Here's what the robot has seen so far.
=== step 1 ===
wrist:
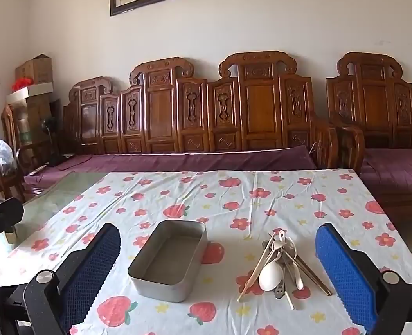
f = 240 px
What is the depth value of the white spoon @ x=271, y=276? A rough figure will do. 41 cm
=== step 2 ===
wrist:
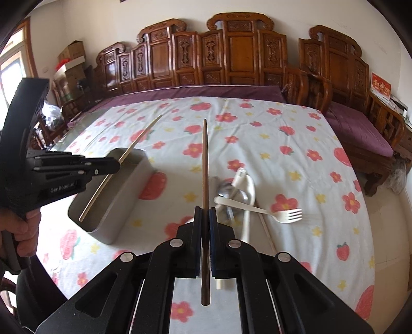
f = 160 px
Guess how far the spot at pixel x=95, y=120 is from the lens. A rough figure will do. 68 cm
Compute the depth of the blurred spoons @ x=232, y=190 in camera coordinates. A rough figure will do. 28 cm
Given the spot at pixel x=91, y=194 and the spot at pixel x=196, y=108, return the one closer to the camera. The spot at pixel x=91, y=194
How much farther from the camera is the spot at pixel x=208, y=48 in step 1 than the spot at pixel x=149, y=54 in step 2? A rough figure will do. 44 cm
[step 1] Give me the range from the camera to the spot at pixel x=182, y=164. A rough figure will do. 142 cm
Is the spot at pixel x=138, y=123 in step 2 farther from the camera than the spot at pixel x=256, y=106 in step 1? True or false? False
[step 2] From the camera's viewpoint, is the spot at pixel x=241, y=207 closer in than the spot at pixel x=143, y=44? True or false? True
